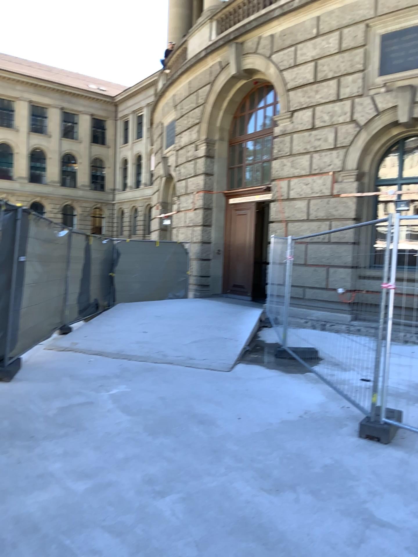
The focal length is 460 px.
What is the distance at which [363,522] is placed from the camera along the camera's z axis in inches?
106

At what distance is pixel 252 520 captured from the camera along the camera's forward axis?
8.66 feet

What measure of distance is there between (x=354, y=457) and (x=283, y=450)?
1.83 ft

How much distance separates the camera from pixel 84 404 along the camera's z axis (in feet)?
14.7

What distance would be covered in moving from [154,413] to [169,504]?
5.29ft

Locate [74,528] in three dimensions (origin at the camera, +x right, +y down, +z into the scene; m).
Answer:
(-0.72, 1.34, 2.47)

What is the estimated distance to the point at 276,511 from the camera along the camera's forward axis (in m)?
2.75

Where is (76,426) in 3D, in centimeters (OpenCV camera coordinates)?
(-113, 126, 391)

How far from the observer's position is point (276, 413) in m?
4.56

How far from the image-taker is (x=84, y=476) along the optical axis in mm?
3043

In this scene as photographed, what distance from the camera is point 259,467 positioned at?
3.33 metres

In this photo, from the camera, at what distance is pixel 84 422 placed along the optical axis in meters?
4.02

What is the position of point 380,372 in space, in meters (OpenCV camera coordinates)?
(1.52, 0.85, 4.12)

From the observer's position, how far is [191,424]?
4.11 metres
